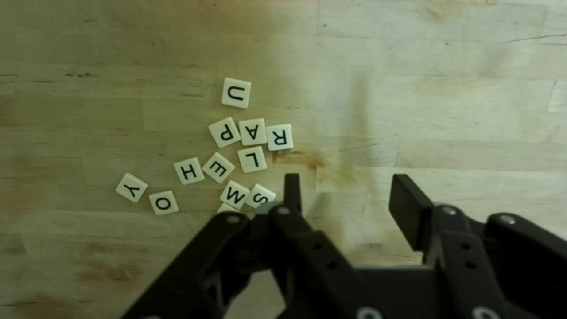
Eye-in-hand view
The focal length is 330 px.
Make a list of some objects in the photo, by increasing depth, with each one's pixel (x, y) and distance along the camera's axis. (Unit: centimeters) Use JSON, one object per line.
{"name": "white letter tile", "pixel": [236, 93], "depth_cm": 22.9}
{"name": "white letter tile", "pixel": [252, 131], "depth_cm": 23.9}
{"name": "white letter tile", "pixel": [225, 132], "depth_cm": 24.0}
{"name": "white letter tile", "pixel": [279, 137], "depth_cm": 24.0}
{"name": "white letter tile", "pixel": [252, 159], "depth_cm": 24.8}
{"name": "white letter tile", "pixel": [218, 167], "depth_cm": 25.0}
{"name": "white letter tile", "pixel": [189, 171], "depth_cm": 25.0}
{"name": "white letter tile", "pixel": [131, 187], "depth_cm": 25.5}
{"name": "white letter tile", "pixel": [234, 194], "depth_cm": 25.8}
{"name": "white letter tile", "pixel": [259, 195], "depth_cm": 25.8}
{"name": "white letter tile", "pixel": [164, 202], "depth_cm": 25.9}

